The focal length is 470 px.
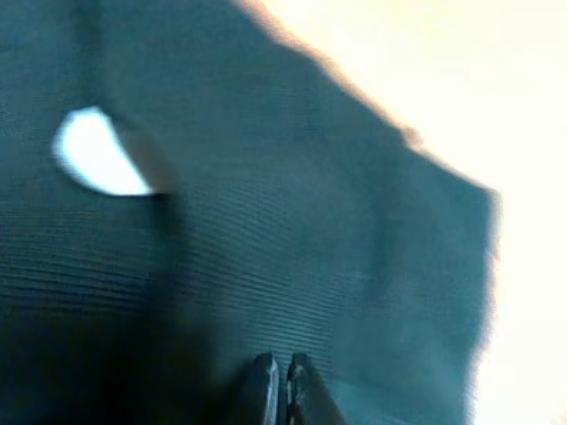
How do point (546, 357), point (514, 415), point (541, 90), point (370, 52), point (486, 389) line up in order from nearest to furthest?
point (541, 90)
point (370, 52)
point (486, 389)
point (514, 415)
point (546, 357)

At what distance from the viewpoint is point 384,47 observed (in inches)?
13.28

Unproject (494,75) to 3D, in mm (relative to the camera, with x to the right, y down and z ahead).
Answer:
(144, -94, 314)

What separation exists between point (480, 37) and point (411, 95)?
0.07 meters

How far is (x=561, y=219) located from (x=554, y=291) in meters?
0.12

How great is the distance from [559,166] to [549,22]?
0.12 meters

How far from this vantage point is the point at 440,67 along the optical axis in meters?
0.33

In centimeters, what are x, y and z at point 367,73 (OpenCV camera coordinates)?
(6.2, -10.3, 34.3)

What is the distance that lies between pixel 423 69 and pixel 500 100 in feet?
0.19

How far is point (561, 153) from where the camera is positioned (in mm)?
339

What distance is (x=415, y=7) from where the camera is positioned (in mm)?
302

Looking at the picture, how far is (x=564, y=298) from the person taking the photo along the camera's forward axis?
0.48m

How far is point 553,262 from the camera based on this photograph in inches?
17.40

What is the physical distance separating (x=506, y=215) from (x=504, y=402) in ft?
0.58

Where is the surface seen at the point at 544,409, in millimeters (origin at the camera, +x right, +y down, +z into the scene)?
(282, 213, 495)

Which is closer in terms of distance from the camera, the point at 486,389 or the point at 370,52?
the point at 370,52

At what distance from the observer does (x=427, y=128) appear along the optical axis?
38.1 cm

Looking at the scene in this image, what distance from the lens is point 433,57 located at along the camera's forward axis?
32.5 cm

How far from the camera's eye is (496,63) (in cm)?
30.7

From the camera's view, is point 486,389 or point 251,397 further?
point 486,389

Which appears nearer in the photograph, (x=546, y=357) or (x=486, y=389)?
(x=486, y=389)

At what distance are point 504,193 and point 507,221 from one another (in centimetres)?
3.8

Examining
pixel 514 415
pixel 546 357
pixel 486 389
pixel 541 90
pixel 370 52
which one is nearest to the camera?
pixel 541 90
